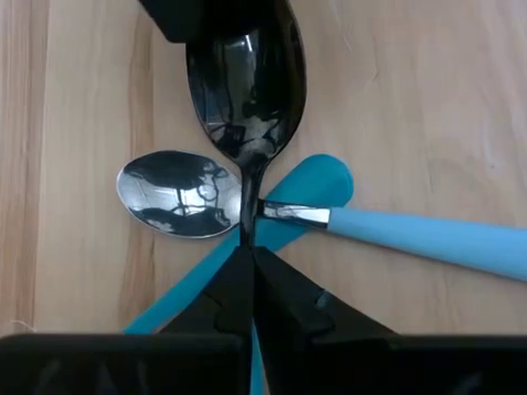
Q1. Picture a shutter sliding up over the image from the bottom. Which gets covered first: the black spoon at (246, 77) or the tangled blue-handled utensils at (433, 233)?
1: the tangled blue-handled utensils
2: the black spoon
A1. 1

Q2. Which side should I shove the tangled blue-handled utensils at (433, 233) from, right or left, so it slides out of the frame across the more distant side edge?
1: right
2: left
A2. 1

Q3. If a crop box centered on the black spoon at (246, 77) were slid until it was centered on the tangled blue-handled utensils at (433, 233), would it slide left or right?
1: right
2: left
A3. 1

